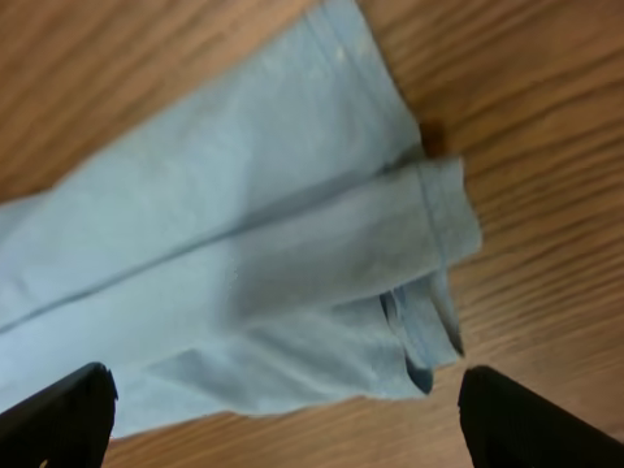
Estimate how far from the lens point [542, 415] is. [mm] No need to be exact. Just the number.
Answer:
70
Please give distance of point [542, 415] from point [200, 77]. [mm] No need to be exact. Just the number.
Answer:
147
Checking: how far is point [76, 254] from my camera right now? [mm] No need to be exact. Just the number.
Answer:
185
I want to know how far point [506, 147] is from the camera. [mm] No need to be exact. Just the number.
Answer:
156
